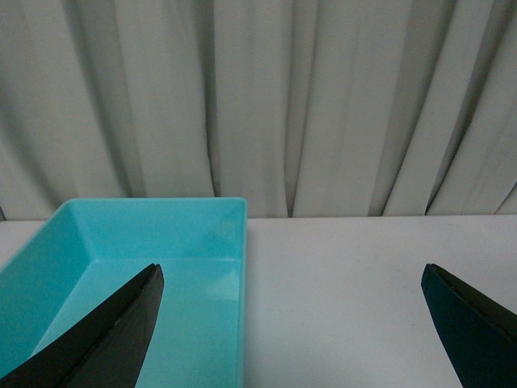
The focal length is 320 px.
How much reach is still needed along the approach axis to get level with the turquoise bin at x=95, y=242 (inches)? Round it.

Approximately 11 inches.

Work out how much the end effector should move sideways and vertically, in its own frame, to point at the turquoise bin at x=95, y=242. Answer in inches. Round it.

Left by 10 inches, down by 9 inches.

